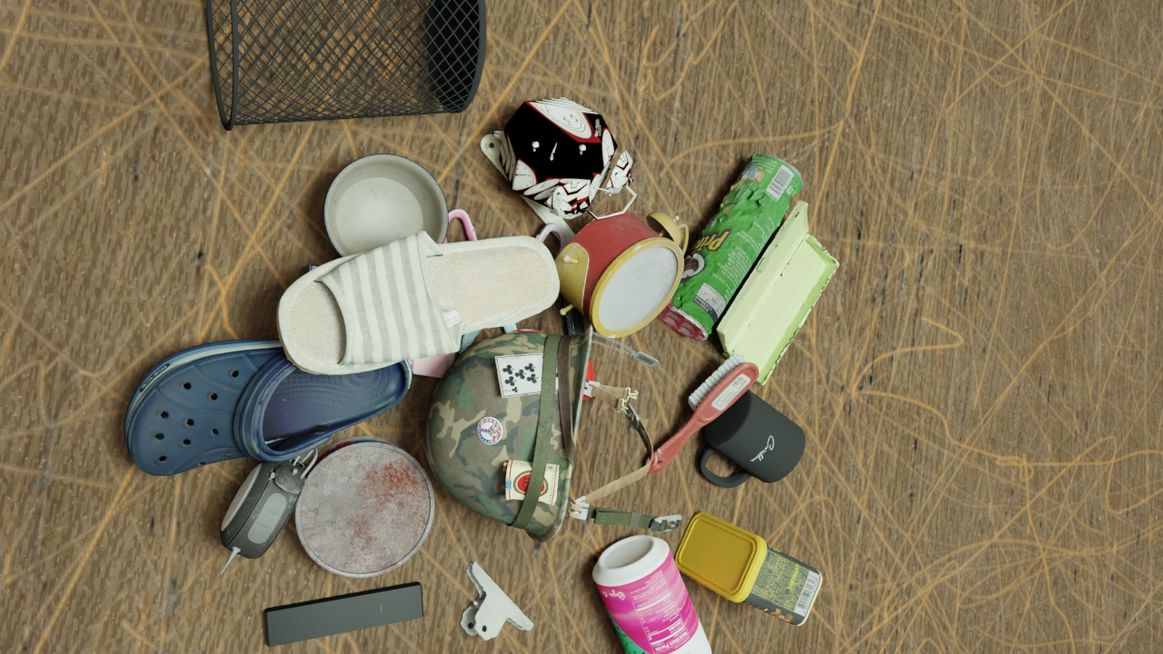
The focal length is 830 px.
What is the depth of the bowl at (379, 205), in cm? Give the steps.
Endpoints: (324, 206), (447, 206)
Real span ~ 11.9 cm
Span in pixels = 447 - 324 = 123 px
Depth = focal length * real span / span in pixels = 830 * 11.9 / 123 = 80.3 cm
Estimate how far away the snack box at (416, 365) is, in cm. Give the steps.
Endpoints: (307, 268), (453, 362)
Real span ~ 17.0 cm
Span in pixels = sqrt((453 - 307)**2 + (362 - 268)**2) = 174 px
Depth = focal length * real span / span in pixels = 830 * 17.0 / 174 = 81.1 cm
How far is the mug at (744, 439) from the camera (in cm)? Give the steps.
Endpoints: (702, 440), (806, 440)
Real span ~ 12.0 cm
Span in pixels = 806 - 702 = 104 px
Depth = focal length * real span / span in pixels = 830 * 12.0 / 104 = 95.8 cm
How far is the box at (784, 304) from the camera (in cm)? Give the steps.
Endpoints: (808, 205), (720, 344)
Real span ~ 19.4 cm
Span in pixels = sqrt((808 - 720)**2 + (344 - 205)**2) = 165 px
Depth = focal length * real span / span in pixels = 830 * 19.4 / 165 = 97.6 cm
